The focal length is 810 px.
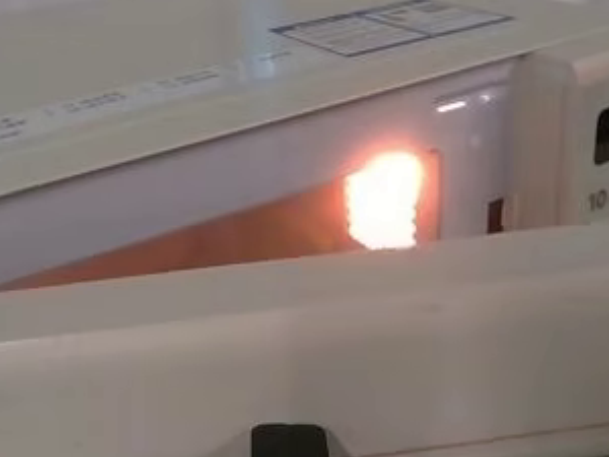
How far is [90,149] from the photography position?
24.7cm

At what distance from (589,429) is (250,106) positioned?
147 mm

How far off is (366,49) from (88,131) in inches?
4.95

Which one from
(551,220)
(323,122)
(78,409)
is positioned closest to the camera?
(78,409)

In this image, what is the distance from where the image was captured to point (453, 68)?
303 millimetres

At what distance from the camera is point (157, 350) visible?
0.168 meters

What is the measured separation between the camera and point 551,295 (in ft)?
0.583

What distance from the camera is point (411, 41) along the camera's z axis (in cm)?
33.9

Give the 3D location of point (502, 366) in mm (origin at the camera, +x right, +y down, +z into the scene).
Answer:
(42, 29, 180)

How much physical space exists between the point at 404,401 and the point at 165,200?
10.7 cm

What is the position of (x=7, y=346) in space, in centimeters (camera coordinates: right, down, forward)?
(-6.1, 2.4, 16.3)

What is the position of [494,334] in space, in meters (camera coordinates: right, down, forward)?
(0.040, 0.022, 0.178)

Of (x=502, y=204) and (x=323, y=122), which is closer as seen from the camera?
(x=323, y=122)

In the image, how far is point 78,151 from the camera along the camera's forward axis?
0.246 metres

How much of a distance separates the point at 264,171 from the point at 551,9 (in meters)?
0.187

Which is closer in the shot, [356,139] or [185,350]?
[185,350]

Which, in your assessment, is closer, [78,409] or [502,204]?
[78,409]

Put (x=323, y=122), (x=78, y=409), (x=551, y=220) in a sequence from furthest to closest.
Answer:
(x=551, y=220)
(x=323, y=122)
(x=78, y=409)

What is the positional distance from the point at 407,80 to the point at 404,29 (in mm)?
76

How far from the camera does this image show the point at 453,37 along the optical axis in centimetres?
34.2

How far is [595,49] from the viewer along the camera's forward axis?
31.6cm

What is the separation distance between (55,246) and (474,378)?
4.95 inches

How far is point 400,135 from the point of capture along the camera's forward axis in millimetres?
298
